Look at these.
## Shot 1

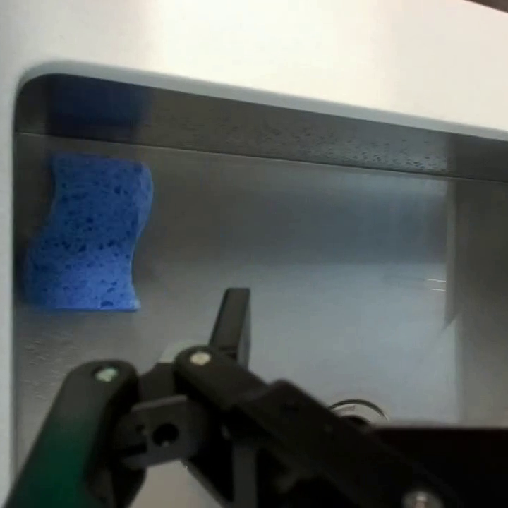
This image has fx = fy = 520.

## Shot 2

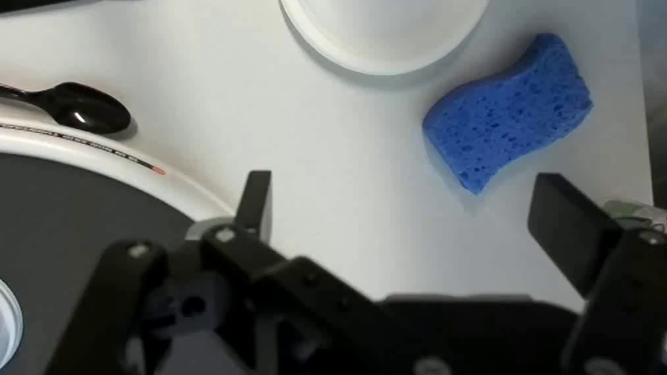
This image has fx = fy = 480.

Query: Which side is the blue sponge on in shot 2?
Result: right
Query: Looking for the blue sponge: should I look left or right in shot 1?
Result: left
